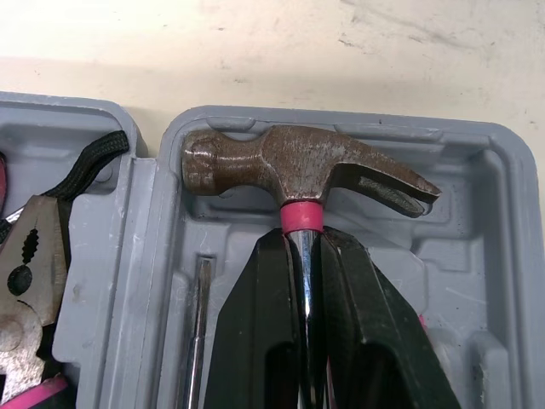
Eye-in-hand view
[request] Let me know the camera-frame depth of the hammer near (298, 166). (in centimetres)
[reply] 9.5
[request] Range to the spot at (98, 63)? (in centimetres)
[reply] 14.3
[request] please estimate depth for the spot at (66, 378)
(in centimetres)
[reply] 10.5
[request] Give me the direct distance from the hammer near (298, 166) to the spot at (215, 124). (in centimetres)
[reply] 3.6
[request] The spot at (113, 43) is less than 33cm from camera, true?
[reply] Yes
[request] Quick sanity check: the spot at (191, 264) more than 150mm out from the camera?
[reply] No
